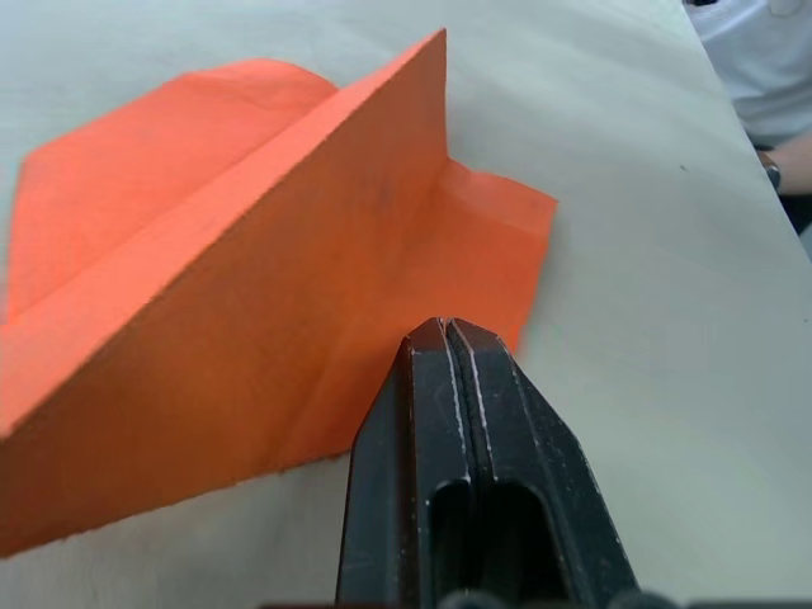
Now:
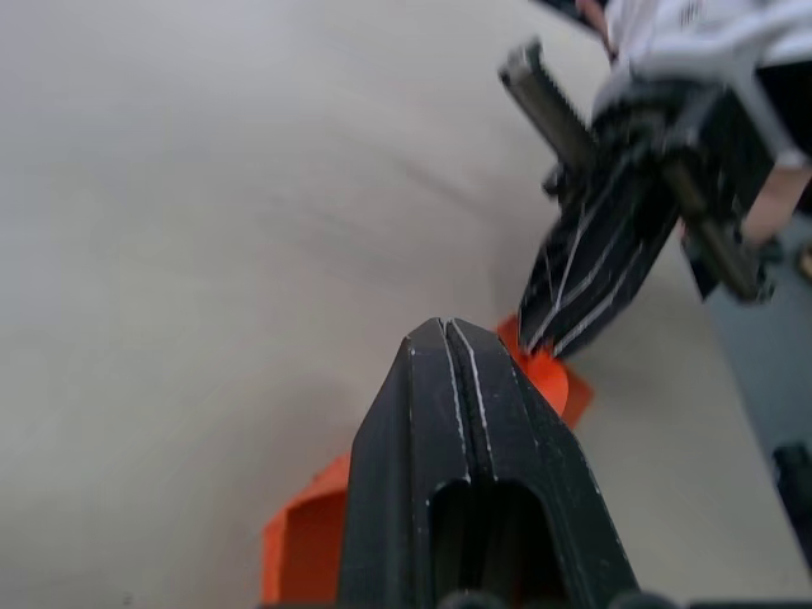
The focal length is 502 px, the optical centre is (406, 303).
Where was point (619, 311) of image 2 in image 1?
moved
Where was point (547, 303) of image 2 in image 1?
moved
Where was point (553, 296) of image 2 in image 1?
moved
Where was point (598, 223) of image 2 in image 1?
moved
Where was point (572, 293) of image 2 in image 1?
moved
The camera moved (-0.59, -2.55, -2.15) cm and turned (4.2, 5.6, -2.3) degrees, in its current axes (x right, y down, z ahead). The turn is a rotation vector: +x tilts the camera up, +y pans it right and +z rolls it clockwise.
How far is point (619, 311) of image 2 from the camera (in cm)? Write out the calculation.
Match in image 1: it moved, so can't triangulate
Depth by eye ≈ 15.9 cm
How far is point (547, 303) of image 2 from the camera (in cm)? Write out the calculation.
Match in image 1: it moved, so can't triangulate
Depth by eye ≈ 15.9 cm
